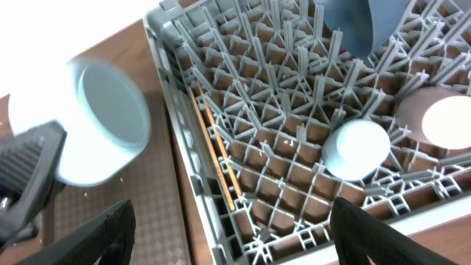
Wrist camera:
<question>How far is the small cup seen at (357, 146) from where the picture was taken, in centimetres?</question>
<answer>26.8 cm.</answer>
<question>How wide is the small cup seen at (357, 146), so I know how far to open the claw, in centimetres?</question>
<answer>6.2 cm.</answer>
